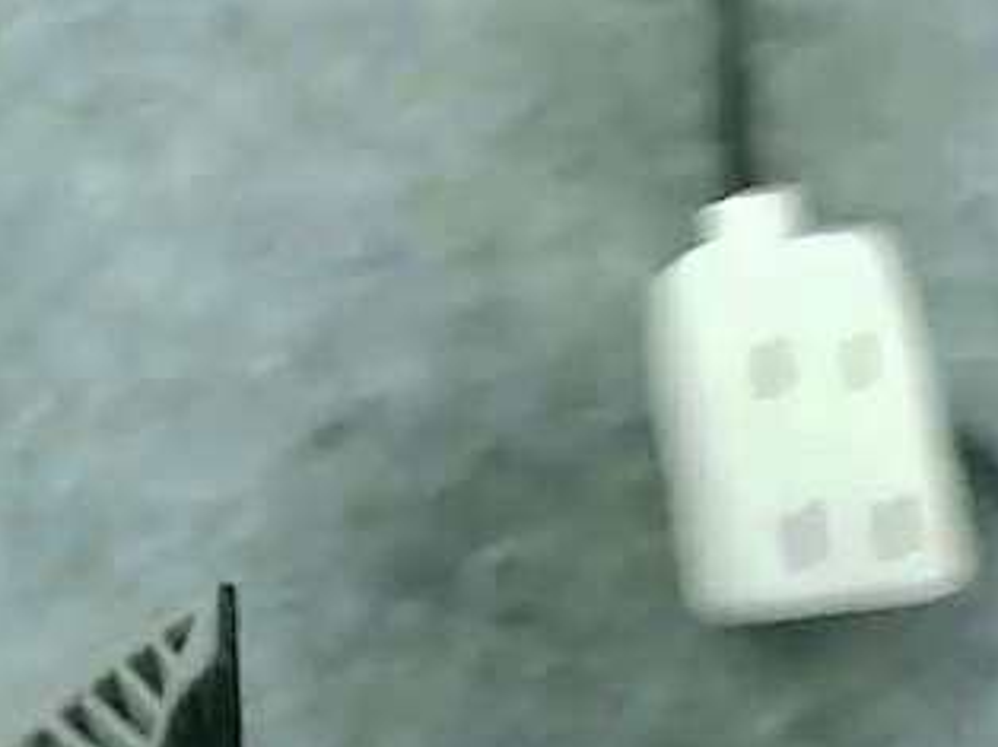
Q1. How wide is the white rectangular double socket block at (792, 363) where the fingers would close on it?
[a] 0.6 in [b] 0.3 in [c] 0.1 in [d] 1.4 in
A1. d

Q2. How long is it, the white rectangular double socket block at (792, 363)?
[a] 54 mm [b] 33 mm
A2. a

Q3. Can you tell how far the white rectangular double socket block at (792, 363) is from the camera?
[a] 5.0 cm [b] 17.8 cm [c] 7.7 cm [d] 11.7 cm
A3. b

